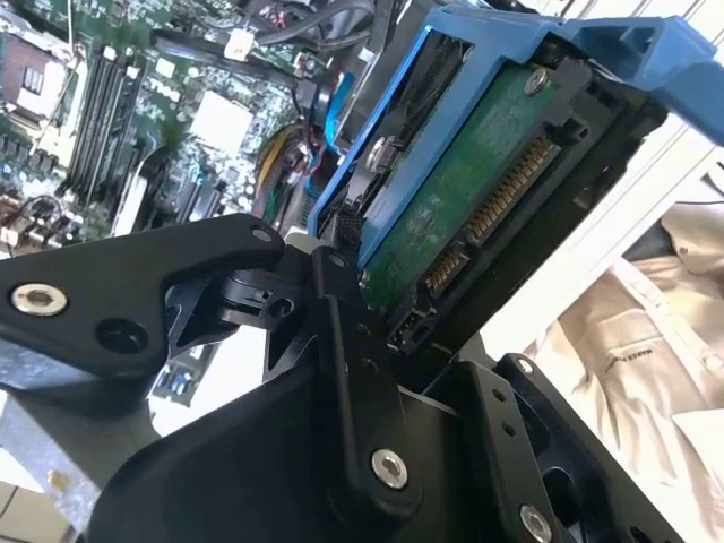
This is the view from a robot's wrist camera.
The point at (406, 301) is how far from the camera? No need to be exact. Approx. 113 mm.
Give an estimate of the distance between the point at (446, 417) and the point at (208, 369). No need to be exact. Approx. 411 mm.
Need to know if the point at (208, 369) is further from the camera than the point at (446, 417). Yes.
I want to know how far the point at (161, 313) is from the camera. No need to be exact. Approx. 73 mm.
